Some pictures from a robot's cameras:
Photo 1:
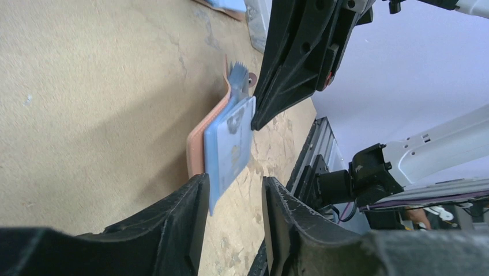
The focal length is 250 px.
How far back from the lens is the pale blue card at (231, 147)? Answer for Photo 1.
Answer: Its depth is about 20.0 cm.
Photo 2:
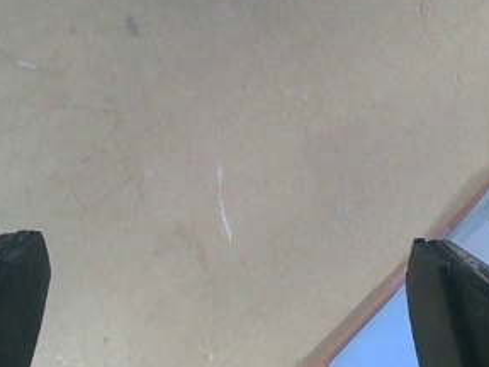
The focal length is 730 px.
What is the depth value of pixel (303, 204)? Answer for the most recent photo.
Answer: Roughly 34.5 cm.
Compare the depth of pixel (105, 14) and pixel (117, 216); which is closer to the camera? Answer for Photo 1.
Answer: Pixel (117, 216), I think.
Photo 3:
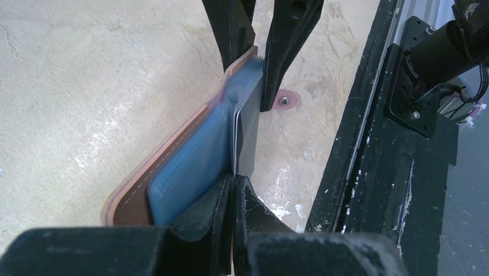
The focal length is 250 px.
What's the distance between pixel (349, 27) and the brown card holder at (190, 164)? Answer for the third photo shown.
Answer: Somewhere around 34.8 cm.
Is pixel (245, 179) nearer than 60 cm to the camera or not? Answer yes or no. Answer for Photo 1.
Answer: yes
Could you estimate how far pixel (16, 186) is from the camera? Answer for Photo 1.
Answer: 13.2 cm, roughly.
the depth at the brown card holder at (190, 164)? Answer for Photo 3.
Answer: I'd say 9.0 cm.
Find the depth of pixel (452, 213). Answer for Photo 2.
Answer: It's about 34.8 cm away.
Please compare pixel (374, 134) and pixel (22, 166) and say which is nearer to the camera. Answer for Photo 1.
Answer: Closer: pixel (22, 166)
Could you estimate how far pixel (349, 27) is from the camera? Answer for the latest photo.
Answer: Pixel (349, 27) sits about 34.7 cm away.
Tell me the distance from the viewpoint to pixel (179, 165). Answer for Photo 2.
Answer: Estimated at 34.5 cm.
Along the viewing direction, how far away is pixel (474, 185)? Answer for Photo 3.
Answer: It's about 30.5 cm away.
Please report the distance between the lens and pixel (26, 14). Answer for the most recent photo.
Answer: It's roughly 22.1 cm from the lens.
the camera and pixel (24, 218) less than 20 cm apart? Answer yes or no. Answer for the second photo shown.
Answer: no
